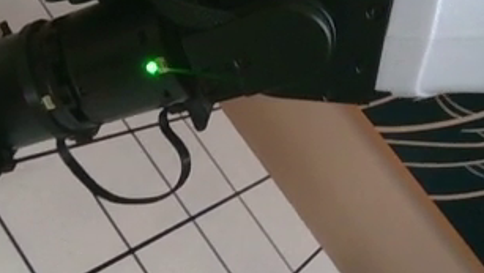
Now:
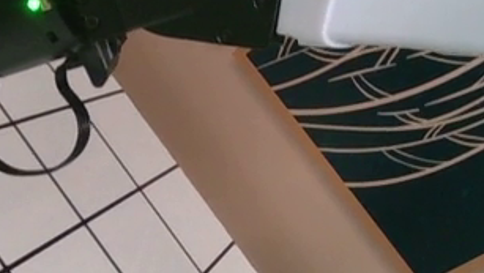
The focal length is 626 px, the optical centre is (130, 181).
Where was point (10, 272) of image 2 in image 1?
[134, 253]
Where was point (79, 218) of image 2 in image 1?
[187, 214]
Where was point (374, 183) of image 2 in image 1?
[457, 196]
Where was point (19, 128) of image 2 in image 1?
[136, 135]
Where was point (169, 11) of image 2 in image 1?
moved
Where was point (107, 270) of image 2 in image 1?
[212, 260]
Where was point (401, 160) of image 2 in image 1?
out of view
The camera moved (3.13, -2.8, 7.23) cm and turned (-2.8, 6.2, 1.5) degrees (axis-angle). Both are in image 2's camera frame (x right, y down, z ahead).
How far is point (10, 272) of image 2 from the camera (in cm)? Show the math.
Same point in image 1: (134, 253)
Lens distortion: small
With the camera's turn undone = (134, 253) rotated by (2.8, -6.2, -1.5) degrees = (68, 223)
Shift in x = 68 - 10 = 58 px
Pixels from centre = 68 - 130 = -62 px
Depth = (focal length × move right - pixels from centre × move ahead) / shift = (626 × 3.13 - (-62) × 7.23) / 58 = (1959.38 - (-448.26)) / 58 = 2407.64 / 58 = 41.5 cm
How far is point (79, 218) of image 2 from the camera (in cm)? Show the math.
Same point in image 1: (187, 214)
Lens distortion: small
With the camera's turn undone = (187, 214) rotated by (2.8, -6.2, -1.5) degrees = (120, 183)
Shift in x = 120 - 79 = 41 px
Pixels from centre = 120 - 130 = -10 px
Depth = (focal length × move right - pixels from centre × move ahead) / shift = (626 × 3.13 - (-10) × 7.23) / 41 = (1959.38 - (-72.3)) / 41 = 2031.68 / 41 = 49.6 cm
